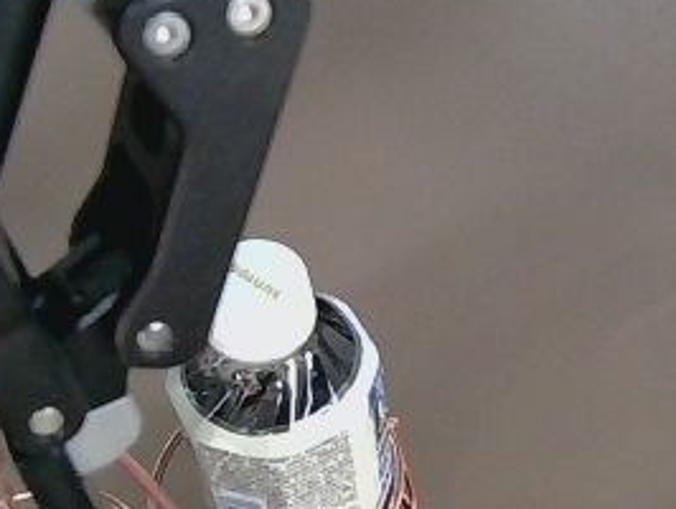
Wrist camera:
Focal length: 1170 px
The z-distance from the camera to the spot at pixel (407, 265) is 0.565 meters.
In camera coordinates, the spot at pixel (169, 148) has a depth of 0.150 meters.
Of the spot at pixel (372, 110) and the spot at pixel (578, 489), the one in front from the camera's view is the spot at pixel (578, 489).
